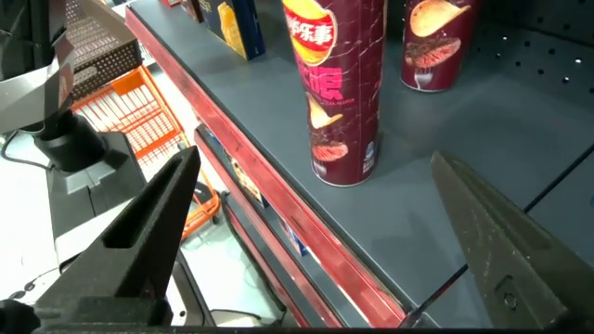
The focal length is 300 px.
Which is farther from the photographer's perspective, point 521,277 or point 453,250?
point 453,250

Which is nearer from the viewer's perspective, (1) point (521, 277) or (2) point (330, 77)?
(1) point (521, 277)

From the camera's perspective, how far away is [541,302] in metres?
0.066

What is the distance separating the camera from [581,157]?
11.50 inches

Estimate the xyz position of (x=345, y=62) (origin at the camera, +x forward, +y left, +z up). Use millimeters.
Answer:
(203, -33, 69)

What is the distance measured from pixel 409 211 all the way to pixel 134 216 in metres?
0.249

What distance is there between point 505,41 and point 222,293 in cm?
134.3

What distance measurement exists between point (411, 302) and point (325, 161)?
0.138 meters

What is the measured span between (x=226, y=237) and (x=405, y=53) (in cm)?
131.6

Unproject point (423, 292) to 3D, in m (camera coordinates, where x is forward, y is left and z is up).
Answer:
(0.233, -0.099, -0.098)

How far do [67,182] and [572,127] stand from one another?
2.291 ft

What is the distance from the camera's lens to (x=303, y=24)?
0.190m

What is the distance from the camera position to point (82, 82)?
29.08 inches

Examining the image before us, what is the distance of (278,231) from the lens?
723 mm

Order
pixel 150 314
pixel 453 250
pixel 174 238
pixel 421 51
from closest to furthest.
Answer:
pixel 150 314 < pixel 174 238 < pixel 453 250 < pixel 421 51

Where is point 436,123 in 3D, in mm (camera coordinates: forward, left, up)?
(346, -161, 49)

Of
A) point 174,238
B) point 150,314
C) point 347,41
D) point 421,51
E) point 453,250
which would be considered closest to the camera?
point 150,314

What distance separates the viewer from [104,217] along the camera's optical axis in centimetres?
44.9

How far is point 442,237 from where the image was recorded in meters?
0.259

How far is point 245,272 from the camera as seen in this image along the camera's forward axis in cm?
137.3

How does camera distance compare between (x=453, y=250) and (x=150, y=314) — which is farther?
(x=453, y=250)

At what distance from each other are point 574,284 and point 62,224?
1.872 ft

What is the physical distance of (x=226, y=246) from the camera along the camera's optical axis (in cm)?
146.8
